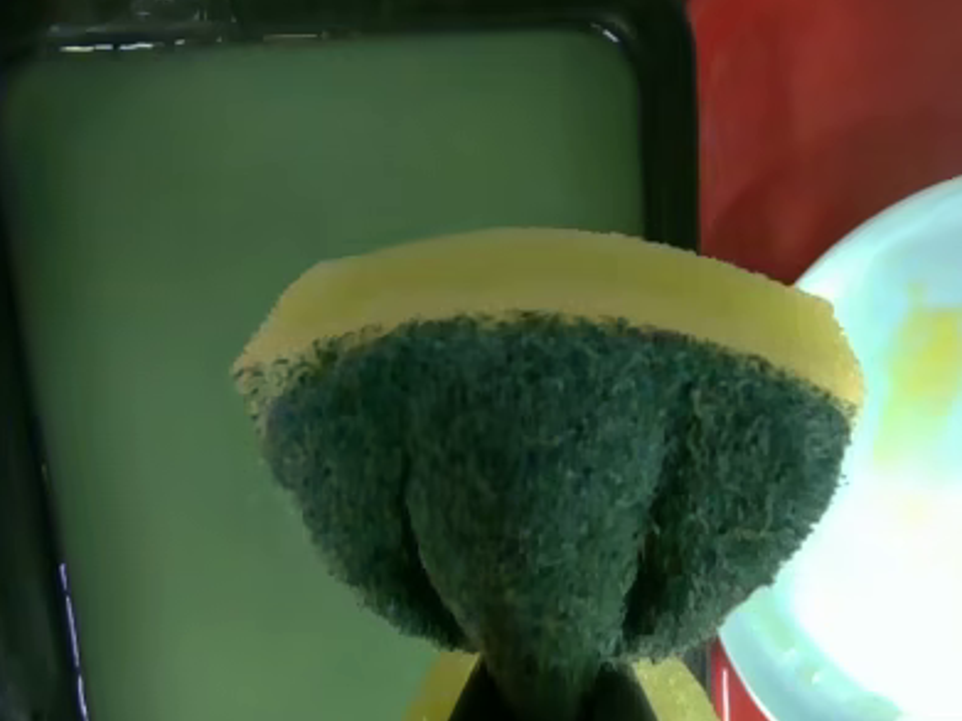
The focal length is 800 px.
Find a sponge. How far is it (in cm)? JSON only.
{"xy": [549, 399], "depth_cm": 6.8}
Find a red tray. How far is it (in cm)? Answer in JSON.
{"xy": [916, 62], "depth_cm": 21.9}
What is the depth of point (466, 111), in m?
0.215
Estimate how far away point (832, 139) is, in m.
0.221
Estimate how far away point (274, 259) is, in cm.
21.9
